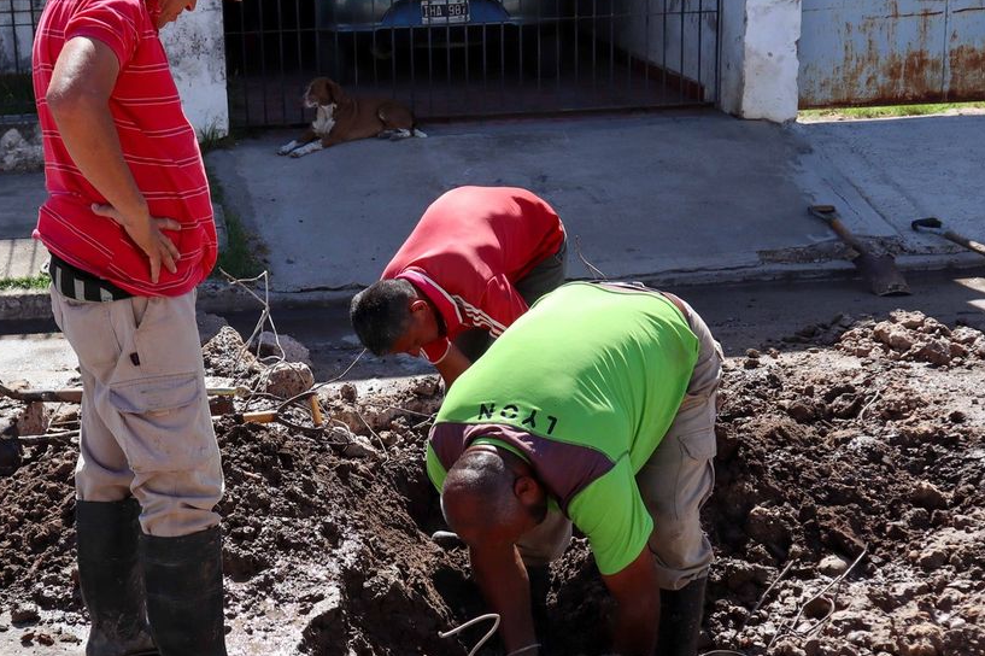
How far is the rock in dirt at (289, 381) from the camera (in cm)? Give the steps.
Opposite edges: (258, 381), (315, 381)
Physical span ≈ 22.1 cm
Span in the image = 315 − 258 = 57 px
Focal length ≈ 1610 px
Distance = focal length × physical span / span in the image = 1610 × 22.1 / 57 = 624.2 cm
